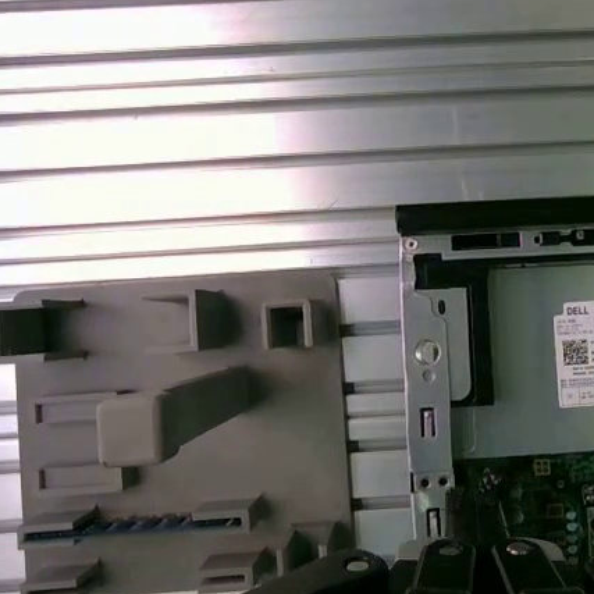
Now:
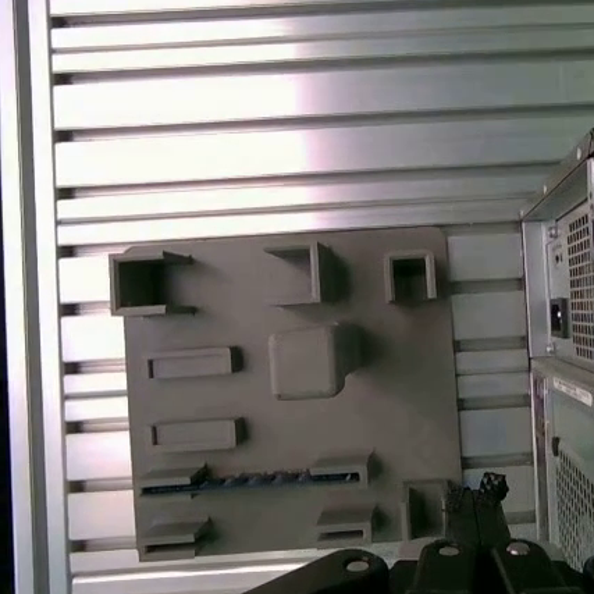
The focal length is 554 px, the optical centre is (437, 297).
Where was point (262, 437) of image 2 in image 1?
[154, 480]
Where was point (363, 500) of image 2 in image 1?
[249, 543]
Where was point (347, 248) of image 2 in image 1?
[237, 291]
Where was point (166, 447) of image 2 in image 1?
[53, 491]
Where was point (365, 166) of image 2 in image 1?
[256, 209]
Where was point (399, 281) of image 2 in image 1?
[285, 326]
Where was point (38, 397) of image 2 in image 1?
out of view
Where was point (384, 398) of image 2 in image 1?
[273, 441]
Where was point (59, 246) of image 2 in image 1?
out of view
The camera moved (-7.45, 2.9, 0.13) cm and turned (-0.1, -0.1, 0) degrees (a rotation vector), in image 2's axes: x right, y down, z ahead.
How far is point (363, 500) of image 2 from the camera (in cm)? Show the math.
Same point in image 1: (249, 543)
Lens distortion: small
Without the rotation = (249, 543) rotated by (0.1, 0.1, 0) degrees = (250, 542)
Shift in x = 250 - 363 = -113 px
Pixels from centre = 250 - 437 = -187 px
Depth = (focal length * move right - pixels from centre * move ahead) / shift = (554 * (-7.45) - (-187) * 0.13) / (-113) = (-4127.3 - (-24.31)) / (-113) = -4102.99 / (-113) = 36.3 cm
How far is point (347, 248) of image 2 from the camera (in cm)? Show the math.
Same point in image 1: (237, 291)
Lens distortion: small
Without the rotation = (237, 291) rotated by (0.1, 0.1, 0) degrees = (238, 290)
Shift in x = 238 - 347 = -109 px
Pixels from centre = 238 - 437 = -199 px
Depth = (focal length * move right - pixels from centre * move ahead) / shift = (554 * (-7.45) - (-199) * 0.13) / (-109) = (-4127.3 - (-25.87)) / (-109) = -4101.43 / (-109) = 37.6 cm
